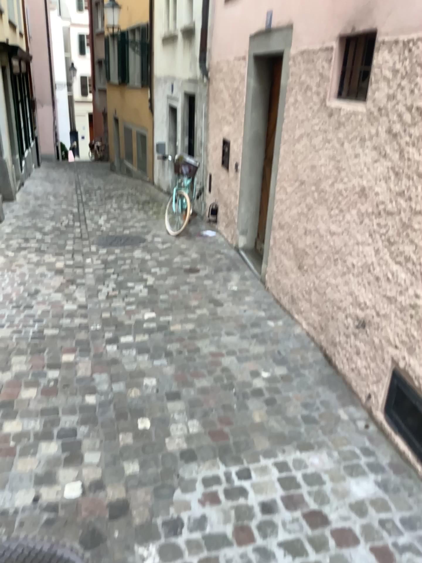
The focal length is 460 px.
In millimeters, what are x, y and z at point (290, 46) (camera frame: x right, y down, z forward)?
(645, -1847, 3730)

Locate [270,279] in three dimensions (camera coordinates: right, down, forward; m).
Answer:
(0.56, 0.04, 4.33)

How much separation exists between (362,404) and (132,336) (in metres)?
1.76

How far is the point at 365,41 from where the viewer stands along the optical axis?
282 cm

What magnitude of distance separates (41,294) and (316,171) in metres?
2.70

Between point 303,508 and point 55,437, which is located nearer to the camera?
point 303,508

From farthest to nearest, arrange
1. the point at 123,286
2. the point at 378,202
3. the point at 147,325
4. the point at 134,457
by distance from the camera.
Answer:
the point at 123,286
the point at 147,325
the point at 378,202
the point at 134,457

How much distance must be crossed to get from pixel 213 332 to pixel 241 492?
165cm

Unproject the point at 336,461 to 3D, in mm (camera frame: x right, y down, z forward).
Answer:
(610, 902, 2238)

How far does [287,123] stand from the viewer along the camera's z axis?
12.3 feet

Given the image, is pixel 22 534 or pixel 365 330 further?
pixel 365 330

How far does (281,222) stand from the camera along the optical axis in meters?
3.99

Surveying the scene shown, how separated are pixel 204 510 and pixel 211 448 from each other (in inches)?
15.3

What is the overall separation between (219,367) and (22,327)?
5.34 ft

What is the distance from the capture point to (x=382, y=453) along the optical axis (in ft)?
7.47

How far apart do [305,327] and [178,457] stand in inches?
60.2

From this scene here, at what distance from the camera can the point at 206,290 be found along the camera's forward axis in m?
4.52

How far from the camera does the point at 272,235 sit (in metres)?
4.25

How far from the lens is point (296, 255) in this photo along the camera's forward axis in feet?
11.8

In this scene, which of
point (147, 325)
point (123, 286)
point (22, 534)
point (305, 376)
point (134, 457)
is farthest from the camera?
point (123, 286)

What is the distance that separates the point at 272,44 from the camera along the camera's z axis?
425 centimetres

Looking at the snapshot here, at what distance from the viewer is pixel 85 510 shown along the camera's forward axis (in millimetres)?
1924

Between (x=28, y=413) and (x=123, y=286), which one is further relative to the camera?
(x=123, y=286)
